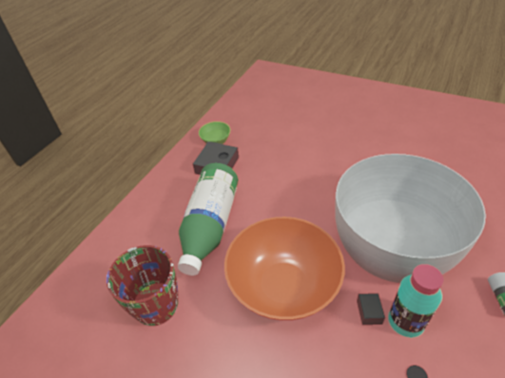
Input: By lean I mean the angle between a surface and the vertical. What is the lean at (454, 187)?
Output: around 3 deg
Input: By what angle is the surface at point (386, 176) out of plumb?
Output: around 9 deg
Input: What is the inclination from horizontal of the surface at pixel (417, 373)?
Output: around 0 deg
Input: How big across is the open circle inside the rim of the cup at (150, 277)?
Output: around 8 centimetres
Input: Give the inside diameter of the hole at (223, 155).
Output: around 2 centimetres
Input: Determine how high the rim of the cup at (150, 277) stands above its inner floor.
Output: around 8 centimetres
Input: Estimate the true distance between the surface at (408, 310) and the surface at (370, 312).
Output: around 5 centimetres
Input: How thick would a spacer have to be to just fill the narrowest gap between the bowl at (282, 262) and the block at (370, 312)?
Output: around 3 centimetres
